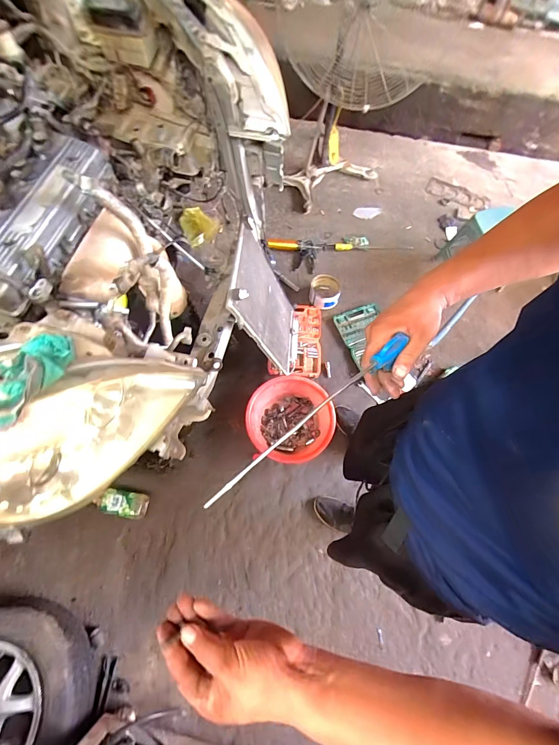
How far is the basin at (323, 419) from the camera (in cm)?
146.4
